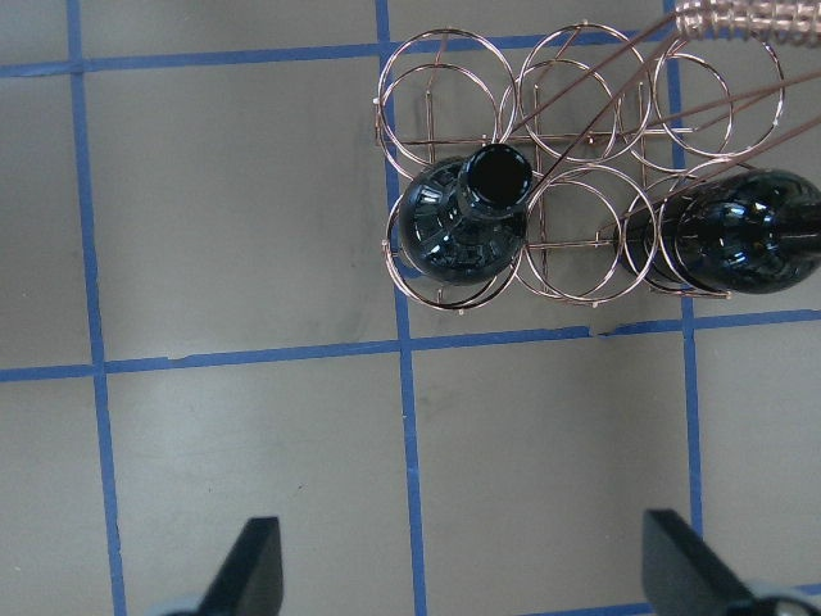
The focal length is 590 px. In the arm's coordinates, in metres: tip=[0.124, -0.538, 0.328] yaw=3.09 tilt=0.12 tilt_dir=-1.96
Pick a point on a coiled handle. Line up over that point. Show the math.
Coiled handle: pixel (783, 28)
Going straight down, the gripper lands at: (413, 389)
Error right in the picture ≈ 0.094 m
Error up in the picture ≈ 0.136 m
Picture right, in the arm's axes = (cos(yaw), sin(yaw)) = (cos(3.09), sin(3.09)) = (-0.999, 0.052)
Picture up, in the arm's axes = (-sin(yaw), cos(yaw)) = (-0.052, -0.999)
Move = error right × picture right + error up × picture up = 0.094 × (-0.999, 0.052) + 0.136 × (-0.052, -0.999) = (-0.101, -0.131) m
Goal = tip + move = (0.124, -0.538) + (-0.101, -0.131) = (0.023, -0.669) m
Distance to move = √((-0.101)² + (-0.131)²) = 0.165 m
Lined up to begin with (within 0.02 m)? 0.165 ≥ 0.02, so no
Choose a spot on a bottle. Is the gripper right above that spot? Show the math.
Bottle: pixel (459, 236)
Going straight down, the gripper lands at: (413, 389)
Error right in the picture ≈ 0.019 m
Error up in the picture ≈ 0.099 m
Picture right, in the arm's axes = (cos(yaw), sin(yaw)) = (cos(3.09), sin(3.09)) = (-0.999, 0.052)
Picture up, in the arm's axes = (-sin(yaw), cos(yaw)) = (-0.052, -0.999)
Move = error right × picture right + error up × picture up = 0.019 × (-0.999, 0.052) + 0.099 × (-0.052, -0.999) = (-0.024, -0.098) m
Goal = tip + move = (0.124, -0.538) + (-0.024, -0.098) = (0.100, -0.636) m
Distance to move = √((-0.024)² + (-0.098)²) = 0.101 m
Lined up (within 0.02 m)? 0.101 ≥ 0.02, so no
